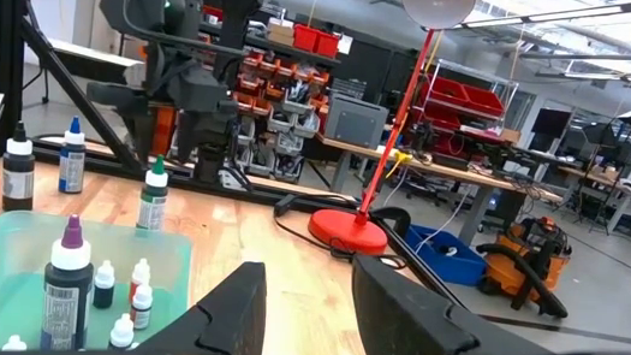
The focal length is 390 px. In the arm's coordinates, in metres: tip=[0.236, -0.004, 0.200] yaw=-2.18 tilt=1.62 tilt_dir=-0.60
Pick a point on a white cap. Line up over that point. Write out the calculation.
White cap: pixel (121, 335)
Going straight down, the gripper lands: below the image
Gap right in the image: about -0.095 m
Gap up in the image: about 0.166 m
Image right, in the arm's axes = (cos(yaw), sin(yaw)) = (cos(-2.18), sin(-2.18)) = (-0.572, -0.820)
Image up, in the arm's axes = (-sin(yaw), cos(yaw)) = (0.820, -0.572)
Move = gap right * image right + gap up * image up = -0.095 * (-0.572, -0.820) + 0.166 * (0.820, -0.572) = (0.190, -0.017) m
New position = tip + move = (0.236, -0.004) + (0.190, -0.017) = (0.426, -0.021) m
Length of the move = sqrt(0.190^2 + (-0.017)^2) = 0.191 m
Lined up before moving (within 0.02 m)? 0.191 >= 0.02, so no
